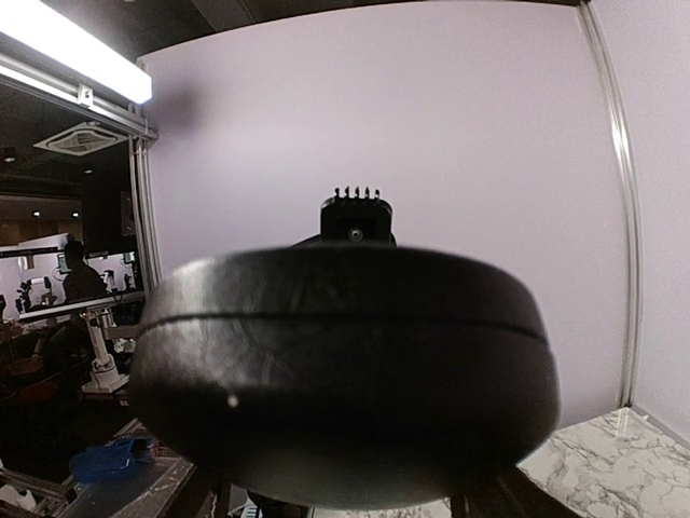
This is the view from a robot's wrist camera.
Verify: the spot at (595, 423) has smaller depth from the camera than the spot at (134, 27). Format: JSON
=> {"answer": true}
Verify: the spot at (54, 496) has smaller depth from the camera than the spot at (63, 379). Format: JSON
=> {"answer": true}
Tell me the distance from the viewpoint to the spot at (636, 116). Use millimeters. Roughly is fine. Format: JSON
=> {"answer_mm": 576}
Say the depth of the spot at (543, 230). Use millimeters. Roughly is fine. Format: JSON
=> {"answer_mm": 668}
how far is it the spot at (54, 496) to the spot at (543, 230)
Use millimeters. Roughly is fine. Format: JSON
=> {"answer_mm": 1161}
